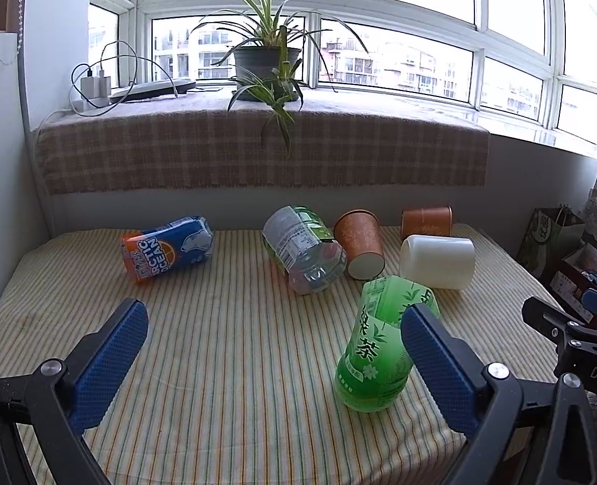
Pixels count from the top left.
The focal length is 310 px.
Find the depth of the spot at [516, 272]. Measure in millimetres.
451 mm
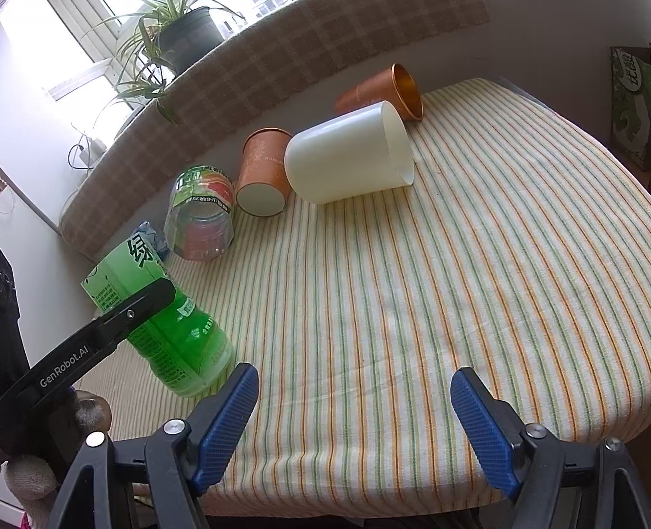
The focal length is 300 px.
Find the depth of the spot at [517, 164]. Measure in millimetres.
197 mm
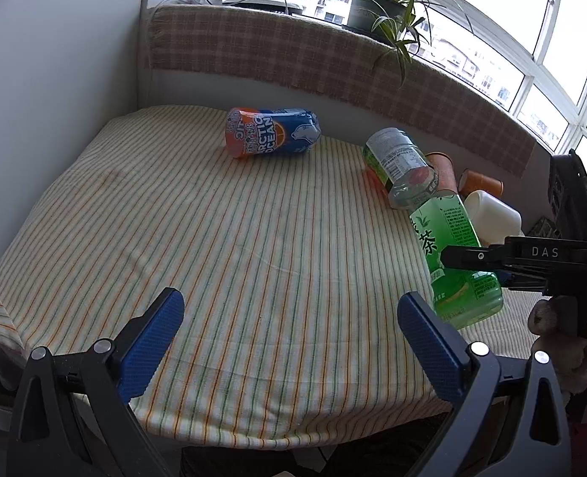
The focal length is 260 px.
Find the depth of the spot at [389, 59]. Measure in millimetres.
360 mm
